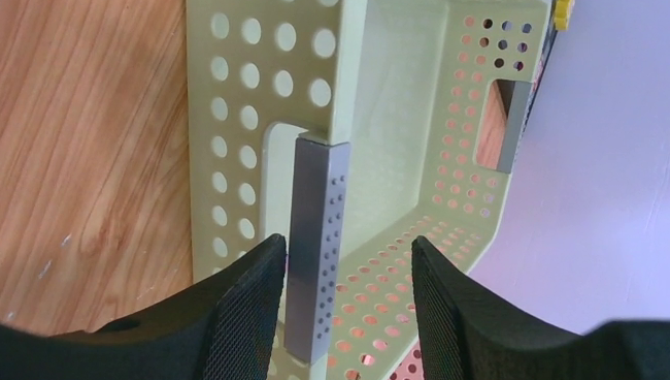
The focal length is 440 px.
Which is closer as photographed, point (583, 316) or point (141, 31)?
point (141, 31)

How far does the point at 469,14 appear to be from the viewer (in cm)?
34.4

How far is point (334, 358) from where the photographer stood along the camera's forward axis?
0.240 meters

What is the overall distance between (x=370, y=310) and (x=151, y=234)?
147mm

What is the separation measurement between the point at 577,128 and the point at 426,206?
1.441ft

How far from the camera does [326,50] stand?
0.127m

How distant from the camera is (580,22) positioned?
28.74 inches

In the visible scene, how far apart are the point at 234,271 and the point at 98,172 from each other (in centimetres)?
8.1

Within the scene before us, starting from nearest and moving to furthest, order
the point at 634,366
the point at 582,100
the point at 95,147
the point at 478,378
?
1. the point at 634,366
2. the point at 478,378
3. the point at 95,147
4. the point at 582,100

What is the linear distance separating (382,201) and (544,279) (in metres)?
0.448

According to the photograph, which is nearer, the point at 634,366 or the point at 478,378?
the point at 634,366

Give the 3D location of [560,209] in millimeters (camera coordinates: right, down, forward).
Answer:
(360, 31, 682)

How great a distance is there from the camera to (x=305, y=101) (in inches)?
5.32

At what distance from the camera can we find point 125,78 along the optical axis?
15.9 cm

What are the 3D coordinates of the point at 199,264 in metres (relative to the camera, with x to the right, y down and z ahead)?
(-0.060, 0.034, 0.203)

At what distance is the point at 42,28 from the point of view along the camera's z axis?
0.134 m

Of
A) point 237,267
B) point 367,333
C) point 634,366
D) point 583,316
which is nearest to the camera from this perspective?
point 634,366

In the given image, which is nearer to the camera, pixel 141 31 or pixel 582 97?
pixel 141 31

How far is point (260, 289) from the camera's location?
11.3 centimetres

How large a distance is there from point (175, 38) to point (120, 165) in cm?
5.2

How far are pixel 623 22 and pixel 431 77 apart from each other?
1.795 ft

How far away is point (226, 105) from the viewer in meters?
0.162

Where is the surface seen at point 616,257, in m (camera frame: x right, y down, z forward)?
(0.424, 0.102, 0.634)
